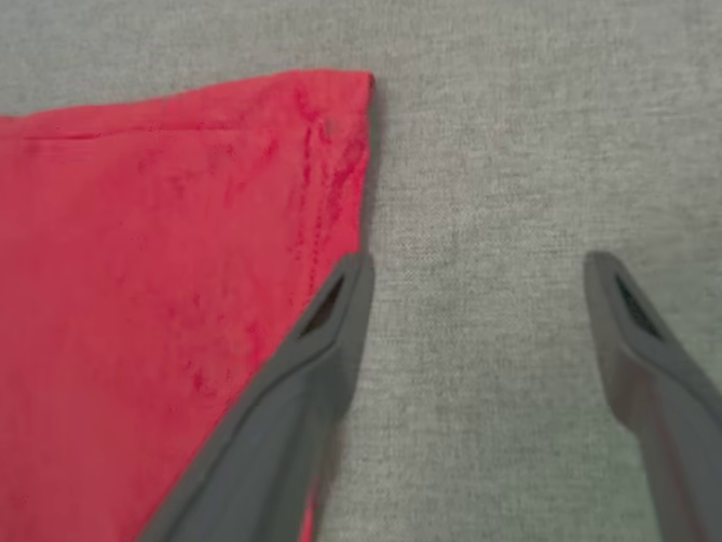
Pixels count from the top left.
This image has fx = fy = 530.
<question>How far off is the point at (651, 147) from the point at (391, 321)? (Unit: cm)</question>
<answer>8 cm</answer>
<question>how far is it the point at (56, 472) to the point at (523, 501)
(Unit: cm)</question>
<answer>14 cm</answer>
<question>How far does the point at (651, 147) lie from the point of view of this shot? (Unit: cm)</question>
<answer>12 cm</answer>
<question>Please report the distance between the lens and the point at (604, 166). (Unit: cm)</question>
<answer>13 cm</answer>
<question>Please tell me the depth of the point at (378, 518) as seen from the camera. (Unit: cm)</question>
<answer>14 cm</answer>
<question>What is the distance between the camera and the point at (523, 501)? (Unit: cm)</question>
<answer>12 cm</answer>
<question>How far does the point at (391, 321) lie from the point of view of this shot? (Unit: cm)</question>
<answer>14 cm</answer>
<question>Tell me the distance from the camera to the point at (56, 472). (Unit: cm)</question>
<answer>18 cm</answer>
